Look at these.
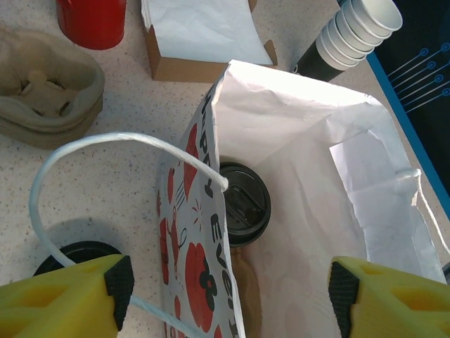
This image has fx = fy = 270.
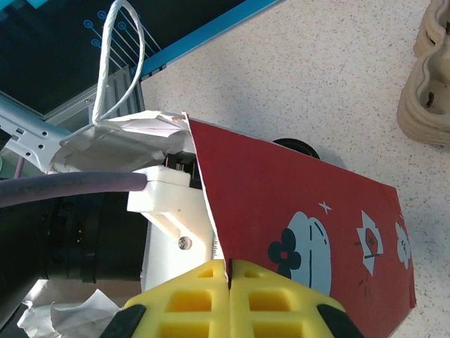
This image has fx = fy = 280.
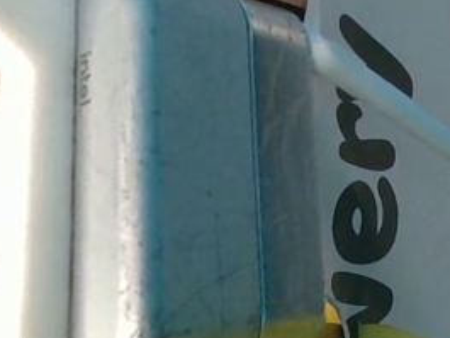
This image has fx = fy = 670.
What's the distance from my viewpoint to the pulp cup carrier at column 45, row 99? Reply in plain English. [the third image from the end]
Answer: Maybe 30.5 centimeters.
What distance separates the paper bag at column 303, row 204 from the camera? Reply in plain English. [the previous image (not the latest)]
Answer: I'd estimate 12.7 centimeters.
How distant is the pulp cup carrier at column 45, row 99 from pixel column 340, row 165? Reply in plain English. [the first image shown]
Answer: I'd say 31.7 centimeters.
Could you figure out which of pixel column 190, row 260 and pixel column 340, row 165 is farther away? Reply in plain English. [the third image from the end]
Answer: Pixel column 340, row 165 sits farther back.
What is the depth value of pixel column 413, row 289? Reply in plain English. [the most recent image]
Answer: Maybe 10.2 centimeters.
